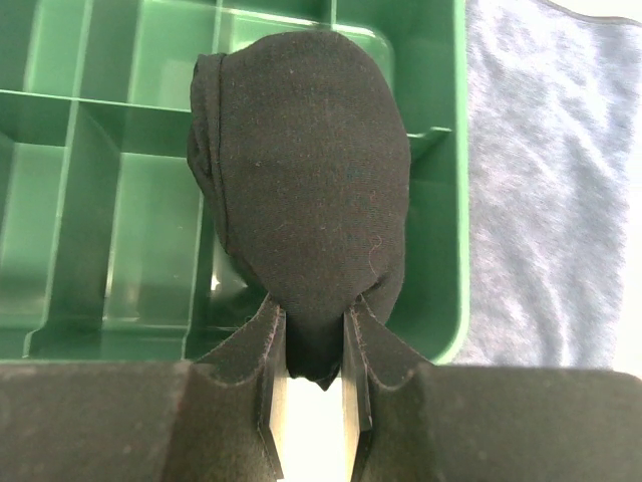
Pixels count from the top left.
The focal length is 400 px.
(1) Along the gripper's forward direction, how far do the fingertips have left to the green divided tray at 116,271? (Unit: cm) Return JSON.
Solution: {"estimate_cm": 5.7}
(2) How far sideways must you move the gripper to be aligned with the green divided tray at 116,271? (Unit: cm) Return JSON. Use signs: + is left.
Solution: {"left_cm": 12.1}
